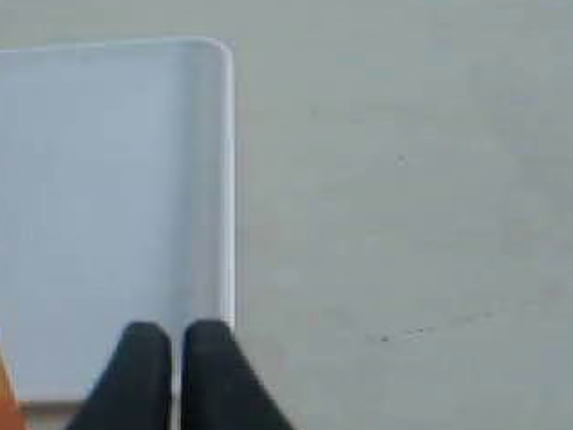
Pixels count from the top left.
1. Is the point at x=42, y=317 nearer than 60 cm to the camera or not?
yes
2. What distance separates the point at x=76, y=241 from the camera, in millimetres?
399 mm
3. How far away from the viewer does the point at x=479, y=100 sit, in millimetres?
464 mm
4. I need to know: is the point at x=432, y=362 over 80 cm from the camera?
no
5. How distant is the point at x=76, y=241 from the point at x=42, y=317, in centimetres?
4.6 cm
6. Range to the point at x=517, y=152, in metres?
0.431 m
